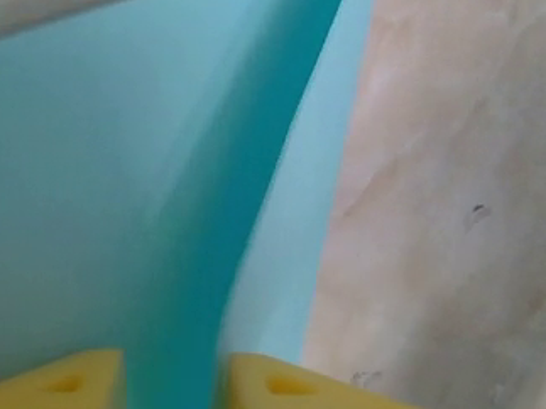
> Is it the case that pixel (39, 362) lies farther from the camera than pixel (342, 350)? Yes or no?
No
> camera to pixel (198, 276) distance pls
[inches] Leave out the unit.
4.1
> Pixel (70, 320) closer than pixel (220, 374)? Yes or no?
Yes
> Tell me the distance between the camera and pixel (154, 245). [inches] Leave out the unit.
3.8
> Say the depth of pixel (200, 85). [inches] Leave out the unit.
3.8
> Distance from pixel (198, 276) to pixel (154, 245), in inches? Leave out the unit.
0.4
